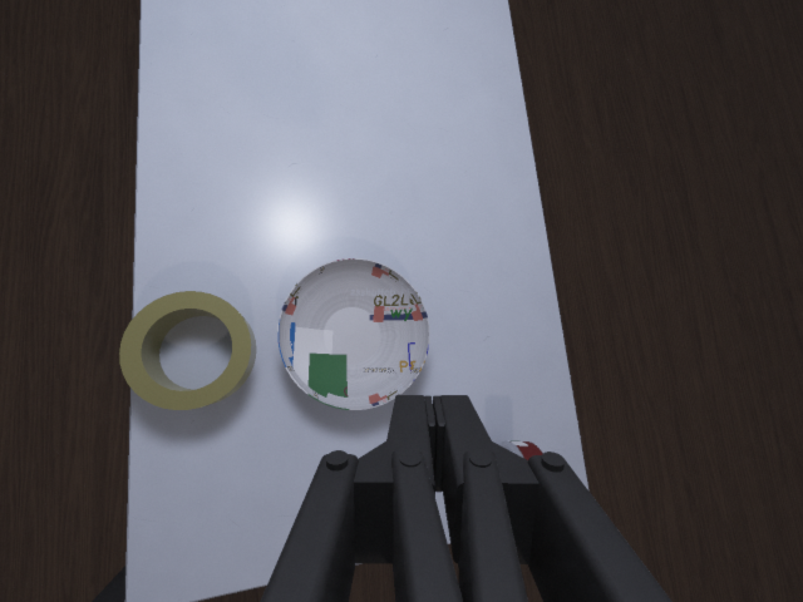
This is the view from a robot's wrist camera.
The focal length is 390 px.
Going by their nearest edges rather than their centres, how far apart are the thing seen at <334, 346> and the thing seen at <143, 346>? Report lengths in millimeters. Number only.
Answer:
24
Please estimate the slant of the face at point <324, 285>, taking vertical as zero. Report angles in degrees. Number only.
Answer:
51
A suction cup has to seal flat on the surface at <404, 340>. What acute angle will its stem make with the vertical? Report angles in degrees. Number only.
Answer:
35
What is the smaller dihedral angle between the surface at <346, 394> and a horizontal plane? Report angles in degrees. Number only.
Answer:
41
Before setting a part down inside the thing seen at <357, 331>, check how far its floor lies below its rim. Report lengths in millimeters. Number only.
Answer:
40
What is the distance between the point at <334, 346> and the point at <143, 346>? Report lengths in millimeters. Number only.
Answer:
180
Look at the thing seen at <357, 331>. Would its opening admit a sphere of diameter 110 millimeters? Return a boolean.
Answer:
True
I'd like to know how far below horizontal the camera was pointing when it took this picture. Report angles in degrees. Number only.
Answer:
72
